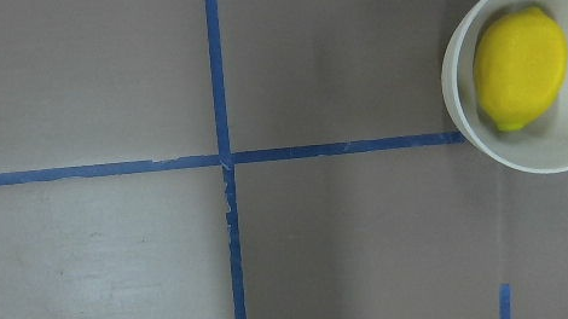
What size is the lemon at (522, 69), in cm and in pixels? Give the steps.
Physical span ≈ 7.6 cm
Edges: (489, 27), (550, 105)
Span in pixels = √((550 - 489)² + (105 - 27)²) = 99 px
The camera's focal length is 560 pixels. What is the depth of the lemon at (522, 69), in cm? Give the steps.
Depth = focal length × physical span / span in pixels = 560 × 7.6 / 99 = 43.0 cm
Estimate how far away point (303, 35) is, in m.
0.465
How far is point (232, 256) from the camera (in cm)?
49.0
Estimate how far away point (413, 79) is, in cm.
47.4
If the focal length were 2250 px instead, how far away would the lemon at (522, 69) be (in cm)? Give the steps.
Depth = focal length × physical span / span in pixels = 2250 × 7.6 / 99 = 172.7 cm
